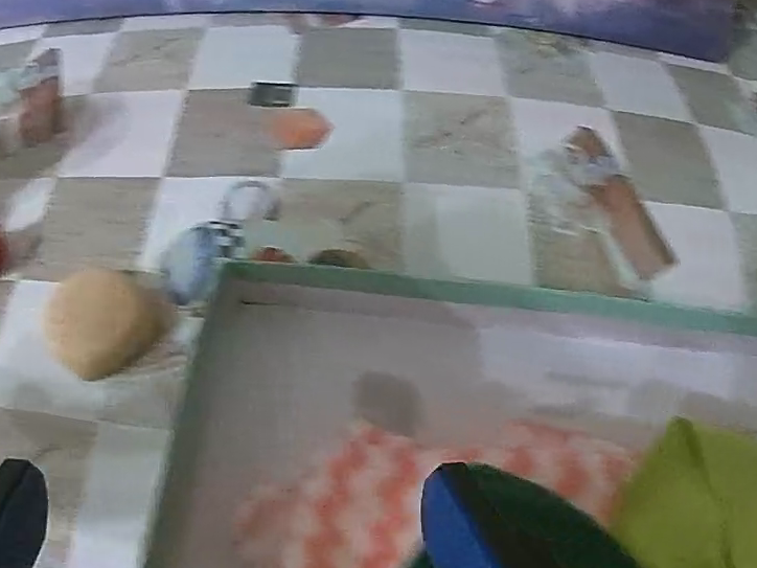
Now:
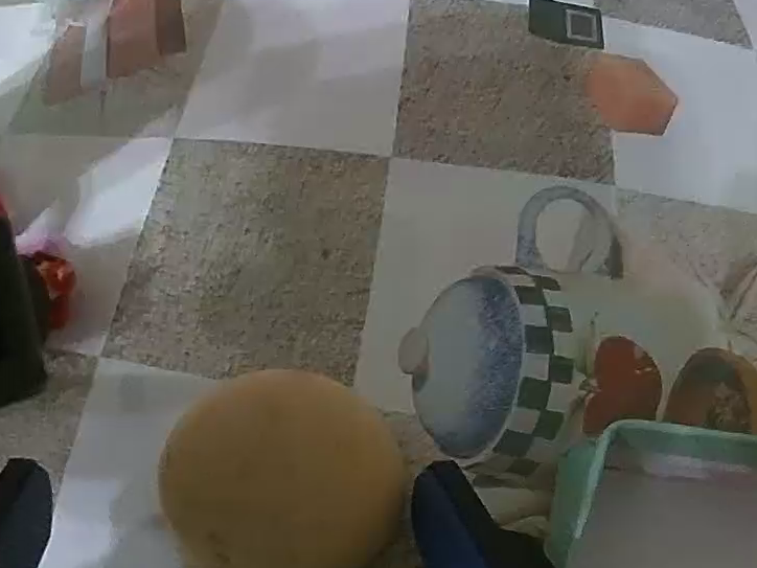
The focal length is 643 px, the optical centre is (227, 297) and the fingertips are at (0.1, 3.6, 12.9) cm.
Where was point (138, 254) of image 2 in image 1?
[37, 232]
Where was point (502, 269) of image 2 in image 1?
[211, 222]
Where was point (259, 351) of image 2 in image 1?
[91, 269]
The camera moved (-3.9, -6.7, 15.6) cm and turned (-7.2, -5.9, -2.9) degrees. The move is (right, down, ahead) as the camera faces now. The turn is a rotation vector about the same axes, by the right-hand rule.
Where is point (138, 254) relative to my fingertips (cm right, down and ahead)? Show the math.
Same point in image 1: (37, 232)
Lens distortion: small
Without the rotation = (37, 232) rotated by (7.2, 5.9, 2.9) degrees = (109, 144)
Parallax in y = 144 − 254 = -110 px
Pixels from centre = 144 − 297 = -153 px
Depth = (focal length × move down − pixels from centre × move ahead) ÷ parallax = (643 × (-6.7) − (-153) × 15.6) ÷ (-110) = (-4308.1 − (-2386.8)) ÷ (-110) = -1921.3 ÷ (-110) = 17.5 cm
Right of the camera = (x − centre x) × depth ÷ focal length = (138 − 227) × 17.5 ÷ 643 = -2.4 cm
Down from the camera = (y − centre y) × depth ÷ focal length = (254 − 297) × 17.5 ÷ 643 = -1.2 cm
From the fingertips = (right, down, depth) − fingertips = (-2.4, -1.2, 17.5) − (0.1, 3.6, 12.9) = (-2.5, -4.8, 4.6) cm
Between the fingers? no
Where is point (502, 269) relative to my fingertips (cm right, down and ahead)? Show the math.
Same point in image 1: (211, 222)
Lens distortion: too large to triangulate
Estimated depth ≈ 14.2 cm
Right of the camera ≈ 6.5 cm
Down from the camera ≈ -0.7 cm
From the fingertips = (right, down, depth) − fingertips = (6.5, -0.7, 14.2) − (0.1, 3.6, 12.9) = (6.4, -4.3, 1.3) cm
Between the fingers? no
